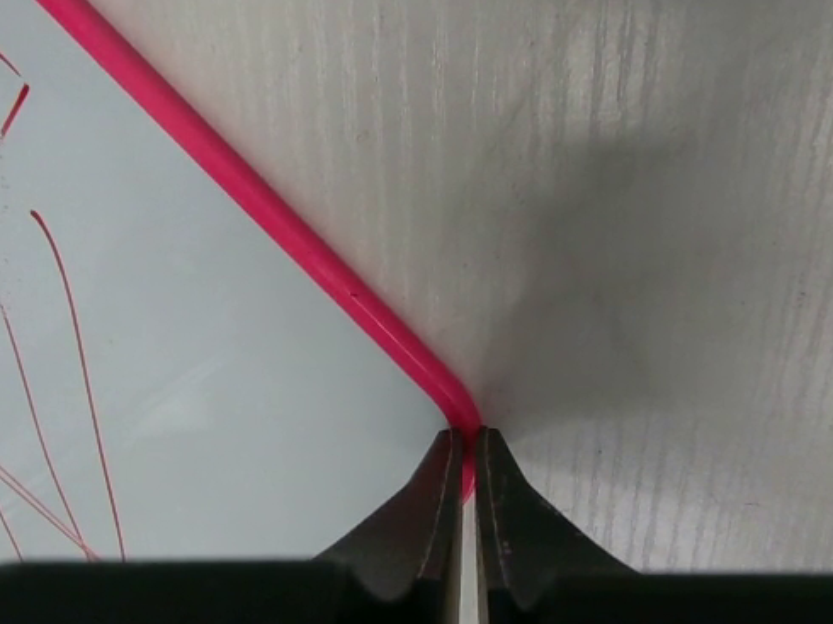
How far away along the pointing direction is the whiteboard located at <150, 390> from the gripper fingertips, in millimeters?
26mm from the fingertips.

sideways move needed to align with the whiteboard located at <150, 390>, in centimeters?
I'd say 8.5cm to the left.

